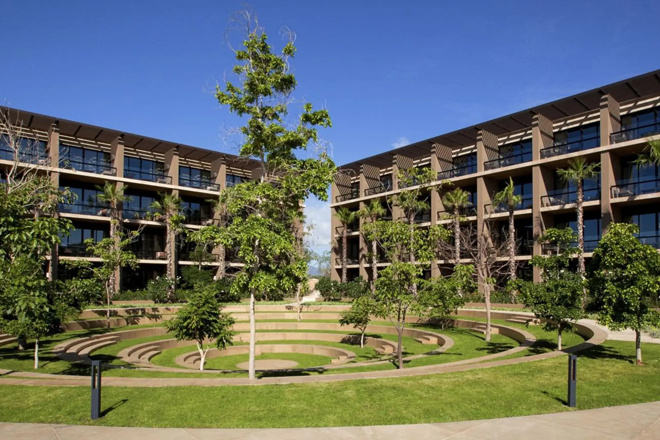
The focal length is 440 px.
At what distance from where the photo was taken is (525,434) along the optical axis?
6747 millimetres

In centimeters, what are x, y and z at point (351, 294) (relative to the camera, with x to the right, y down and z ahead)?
(212, 752, 4425)

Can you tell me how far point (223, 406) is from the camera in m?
8.00

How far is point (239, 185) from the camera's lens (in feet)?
39.2

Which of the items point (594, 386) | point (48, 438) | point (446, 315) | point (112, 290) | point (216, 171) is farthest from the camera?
point (216, 171)

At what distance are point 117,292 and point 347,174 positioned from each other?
2933 centimetres

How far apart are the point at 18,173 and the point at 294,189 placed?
18.9 m

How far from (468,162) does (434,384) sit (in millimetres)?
37575

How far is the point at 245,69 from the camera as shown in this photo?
41.7 feet

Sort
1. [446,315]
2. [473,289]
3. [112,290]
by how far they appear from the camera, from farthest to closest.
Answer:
[112,290] > [473,289] > [446,315]

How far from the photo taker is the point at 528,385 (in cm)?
990

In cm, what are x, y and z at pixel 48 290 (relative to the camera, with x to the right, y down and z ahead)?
(-769, 194, 1168)

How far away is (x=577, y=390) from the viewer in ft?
31.7

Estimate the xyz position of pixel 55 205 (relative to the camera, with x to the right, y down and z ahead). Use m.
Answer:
(-9.26, -0.49, 14.54)

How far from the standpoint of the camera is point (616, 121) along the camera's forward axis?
3305 cm

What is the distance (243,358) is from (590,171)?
25905mm

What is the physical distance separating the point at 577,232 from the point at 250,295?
28296 mm

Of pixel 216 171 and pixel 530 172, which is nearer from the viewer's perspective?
pixel 530 172

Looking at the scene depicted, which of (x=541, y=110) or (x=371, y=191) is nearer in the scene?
(x=541, y=110)

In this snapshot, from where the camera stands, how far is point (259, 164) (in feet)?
67.8

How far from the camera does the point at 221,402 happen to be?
829 centimetres

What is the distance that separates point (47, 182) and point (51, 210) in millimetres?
956
